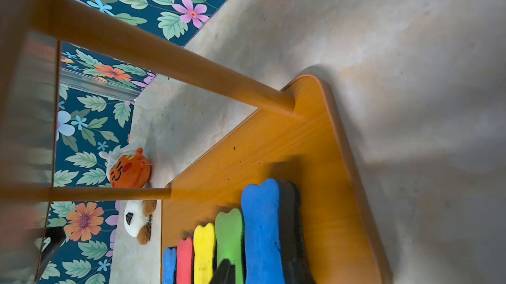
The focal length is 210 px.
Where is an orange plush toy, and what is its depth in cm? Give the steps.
Location: (129, 170)
Edges: (106, 173), (149, 162)
Apparent size = sqrt((149 - 106)^2 + (173 - 162)^2) = 44 px
Actual size ≈ 9.0 cm
Depth = focal length * actual size / apparent size = 210 * 9.0 / 44 = 43.0 cm
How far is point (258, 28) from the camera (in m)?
0.216
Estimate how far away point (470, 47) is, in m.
0.094
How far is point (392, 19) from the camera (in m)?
0.120
